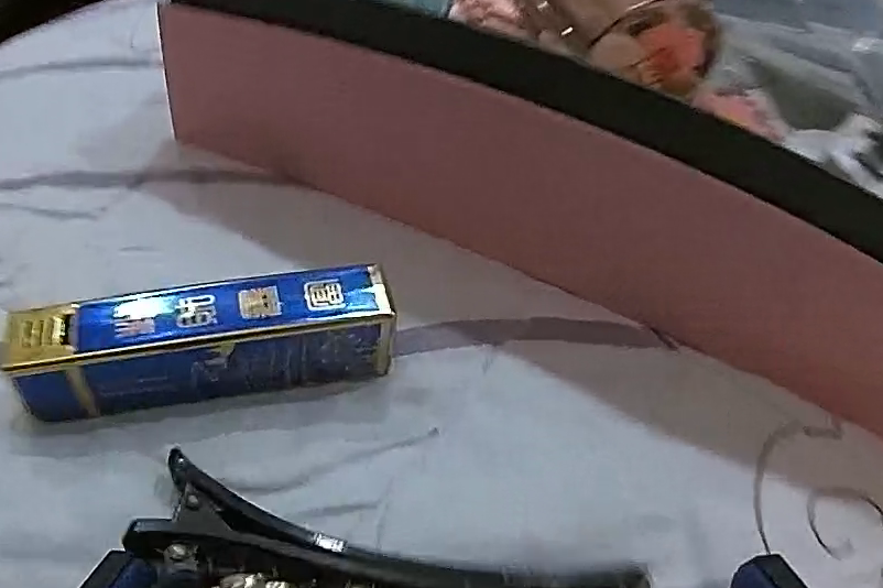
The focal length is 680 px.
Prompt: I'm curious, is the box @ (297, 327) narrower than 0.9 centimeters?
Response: no

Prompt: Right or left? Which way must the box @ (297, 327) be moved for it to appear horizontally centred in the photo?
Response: right

